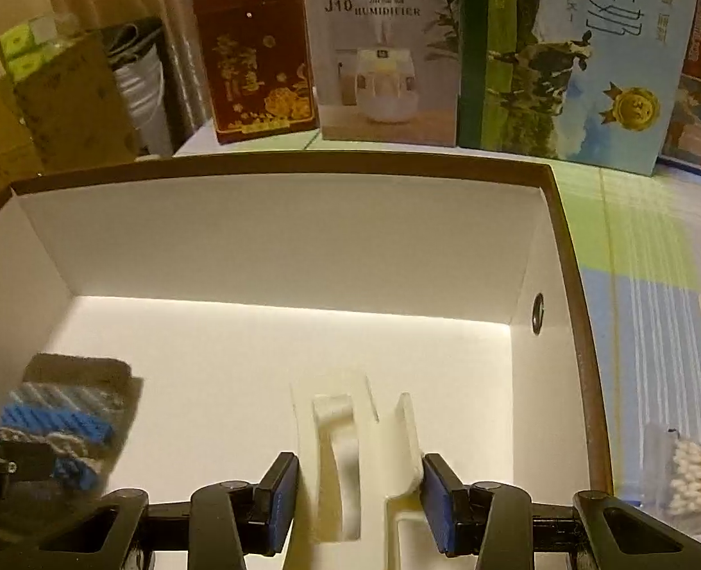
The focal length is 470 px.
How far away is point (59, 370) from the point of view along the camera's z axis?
260mm

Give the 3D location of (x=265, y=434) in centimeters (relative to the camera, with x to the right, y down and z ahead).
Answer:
(-4.6, 8.1, 25.0)

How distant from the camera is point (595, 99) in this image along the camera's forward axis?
1.207ft

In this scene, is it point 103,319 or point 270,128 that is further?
point 270,128

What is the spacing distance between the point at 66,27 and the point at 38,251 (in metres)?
1.074

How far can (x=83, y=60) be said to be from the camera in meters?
0.937

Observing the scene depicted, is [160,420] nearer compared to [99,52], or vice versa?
[160,420]

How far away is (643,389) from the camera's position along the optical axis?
0.812ft

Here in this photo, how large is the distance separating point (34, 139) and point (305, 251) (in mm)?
866

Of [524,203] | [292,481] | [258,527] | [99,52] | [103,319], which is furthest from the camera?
[99,52]

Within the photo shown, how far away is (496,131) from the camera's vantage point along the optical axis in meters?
0.421

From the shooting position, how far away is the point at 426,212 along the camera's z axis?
240mm

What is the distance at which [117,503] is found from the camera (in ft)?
0.256

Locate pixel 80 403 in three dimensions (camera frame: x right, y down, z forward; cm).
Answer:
(-15.7, 6.4, 24.1)

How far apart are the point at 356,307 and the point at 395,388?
61 millimetres

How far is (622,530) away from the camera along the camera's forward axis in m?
0.069

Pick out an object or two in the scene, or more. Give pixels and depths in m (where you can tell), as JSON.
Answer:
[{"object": "humidifier box", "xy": [384, 47], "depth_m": 0.387}, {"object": "red box", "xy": [259, 66], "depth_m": 0.431}, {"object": "cream plastic holder", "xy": [355, 483]}]

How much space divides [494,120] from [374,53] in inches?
4.87
